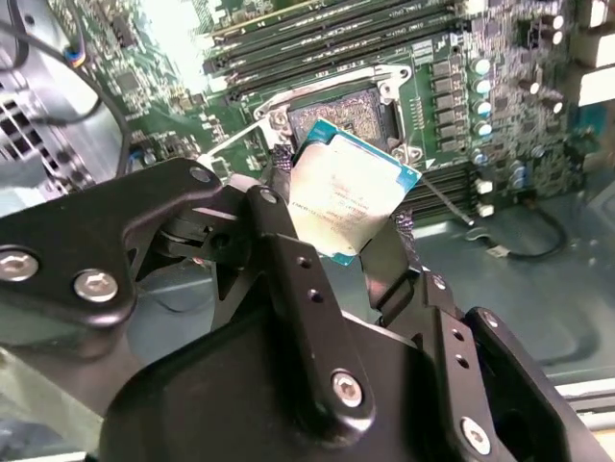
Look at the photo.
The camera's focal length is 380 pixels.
<question>I'm trying to figure out how much farther back the spot at pixel (91, 137) is than the spot at pixel (573, 346). Any idea?</question>
<answer>9 centimeters</answer>
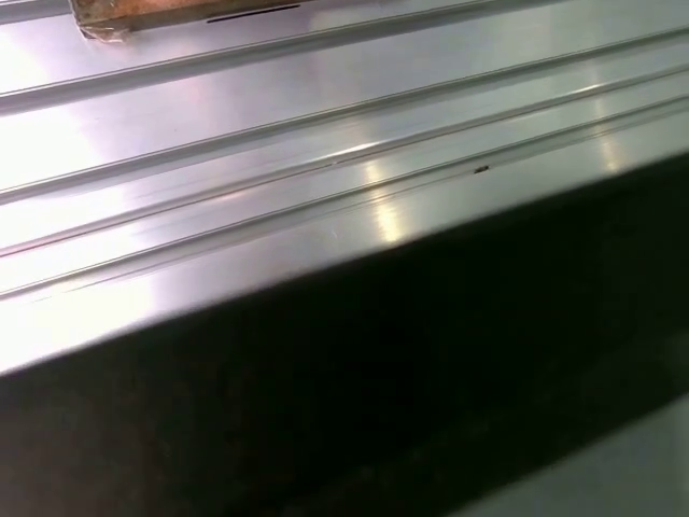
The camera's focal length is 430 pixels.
<question>I'm trying to figure out how much farther back the spot at pixel (221, 30) is than the spot at pixel (236, 466). Any idea?</question>
<answer>7 centimeters</answer>
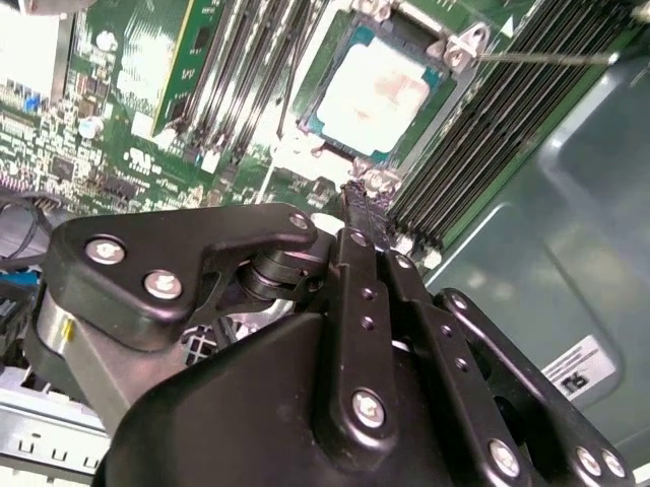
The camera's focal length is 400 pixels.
<question>I'm trying to figure out how much farther back the spot at pixel (18, 424) is than the spot at pixel (215, 269). Any idea?</question>
<answer>13 centimeters</answer>
